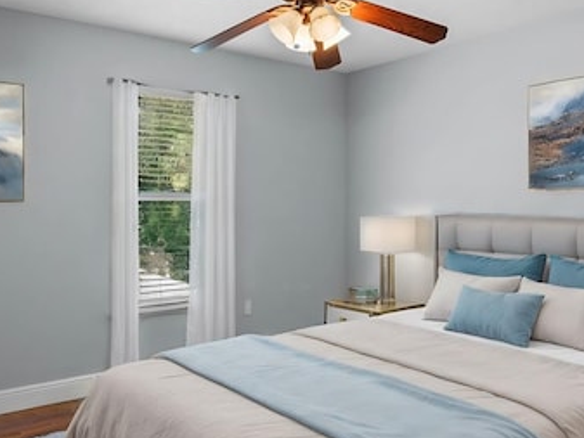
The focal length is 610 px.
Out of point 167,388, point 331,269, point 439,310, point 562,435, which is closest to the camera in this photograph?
point 562,435

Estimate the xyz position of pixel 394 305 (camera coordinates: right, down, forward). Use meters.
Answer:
(0.81, 0.68, 4.81)

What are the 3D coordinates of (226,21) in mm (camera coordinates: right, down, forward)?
(-438, -1329, 4111)

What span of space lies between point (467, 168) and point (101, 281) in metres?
2.81

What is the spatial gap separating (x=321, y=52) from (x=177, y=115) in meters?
2.07

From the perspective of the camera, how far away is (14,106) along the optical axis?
4024 millimetres

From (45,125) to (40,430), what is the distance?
1.93 meters

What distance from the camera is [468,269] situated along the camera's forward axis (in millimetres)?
4097

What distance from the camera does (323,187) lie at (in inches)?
219

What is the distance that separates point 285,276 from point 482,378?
113 inches

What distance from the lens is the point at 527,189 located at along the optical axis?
4.18m

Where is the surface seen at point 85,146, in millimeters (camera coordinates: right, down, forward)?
(-1423, -507, 4312)

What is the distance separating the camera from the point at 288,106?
5304mm

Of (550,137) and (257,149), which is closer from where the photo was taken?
(550,137)

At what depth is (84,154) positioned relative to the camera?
431cm

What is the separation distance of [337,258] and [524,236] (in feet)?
6.59

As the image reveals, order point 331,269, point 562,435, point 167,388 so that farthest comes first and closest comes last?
point 331,269 → point 167,388 → point 562,435

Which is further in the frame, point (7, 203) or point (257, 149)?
point (257, 149)

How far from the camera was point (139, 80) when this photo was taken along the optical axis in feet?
14.8

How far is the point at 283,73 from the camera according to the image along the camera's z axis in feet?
17.3

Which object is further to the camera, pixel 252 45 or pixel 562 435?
pixel 252 45

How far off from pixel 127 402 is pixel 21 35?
263 cm

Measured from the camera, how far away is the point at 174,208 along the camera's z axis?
482 centimetres
